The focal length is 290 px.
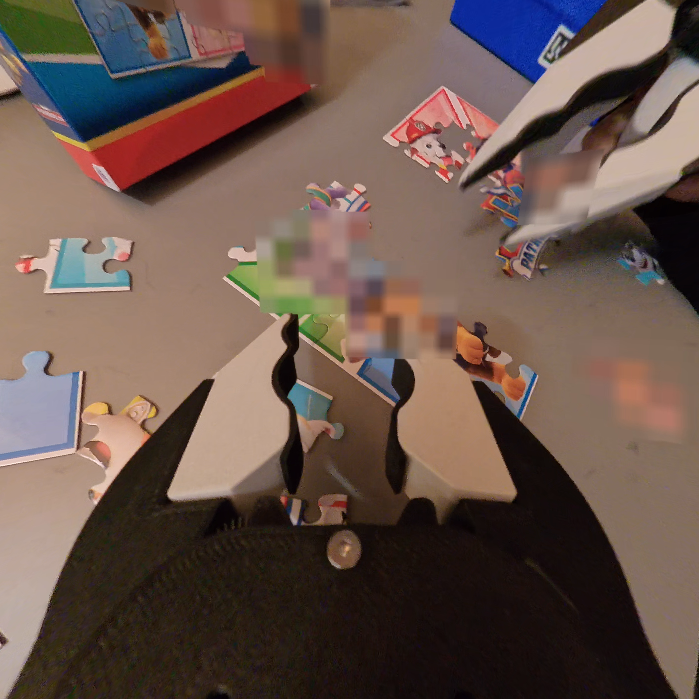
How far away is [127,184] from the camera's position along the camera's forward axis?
16.3 centimetres

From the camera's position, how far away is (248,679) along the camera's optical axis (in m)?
0.038

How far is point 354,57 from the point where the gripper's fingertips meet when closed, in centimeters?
29.1

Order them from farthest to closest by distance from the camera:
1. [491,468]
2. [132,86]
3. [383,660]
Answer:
[132,86], [491,468], [383,660]

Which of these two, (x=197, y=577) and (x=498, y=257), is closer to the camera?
(x=197, y=577)

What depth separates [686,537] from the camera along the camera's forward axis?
0.182 m

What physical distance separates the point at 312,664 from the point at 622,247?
367mm

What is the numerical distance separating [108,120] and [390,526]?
214 mm

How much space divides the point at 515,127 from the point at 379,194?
104 millimetres

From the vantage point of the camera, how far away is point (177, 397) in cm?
14.7

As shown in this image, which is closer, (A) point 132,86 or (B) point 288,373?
(B) point 288,373

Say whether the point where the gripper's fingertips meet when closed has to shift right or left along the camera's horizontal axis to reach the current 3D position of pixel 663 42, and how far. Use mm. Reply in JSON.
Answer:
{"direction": "right", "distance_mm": 133}

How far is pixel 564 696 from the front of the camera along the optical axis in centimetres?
3.7

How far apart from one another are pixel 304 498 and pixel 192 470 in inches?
3.60

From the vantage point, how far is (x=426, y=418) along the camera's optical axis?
8.1 cm

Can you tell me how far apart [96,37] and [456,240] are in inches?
8.81

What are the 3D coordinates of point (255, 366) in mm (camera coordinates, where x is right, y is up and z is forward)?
(-32, -6, 100)

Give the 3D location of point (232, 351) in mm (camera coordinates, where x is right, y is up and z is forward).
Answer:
(-64, -1, 161)

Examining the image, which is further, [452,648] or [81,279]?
[81,279]

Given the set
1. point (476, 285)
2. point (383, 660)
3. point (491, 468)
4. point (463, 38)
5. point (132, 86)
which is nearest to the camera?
point (383, 660)

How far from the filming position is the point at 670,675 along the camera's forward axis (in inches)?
6.00

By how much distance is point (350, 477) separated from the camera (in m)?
0.152

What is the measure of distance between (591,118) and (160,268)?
251 mm

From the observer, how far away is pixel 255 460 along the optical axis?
0.069 metres

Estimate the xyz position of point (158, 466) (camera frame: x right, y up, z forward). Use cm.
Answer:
(-4.4, -2.7, 6.8)

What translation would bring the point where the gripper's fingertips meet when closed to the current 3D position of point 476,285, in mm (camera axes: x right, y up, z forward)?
(93, 32, 62)

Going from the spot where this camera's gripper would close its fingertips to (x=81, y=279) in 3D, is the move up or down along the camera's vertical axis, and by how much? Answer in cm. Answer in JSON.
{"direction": "up", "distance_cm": 2.3}
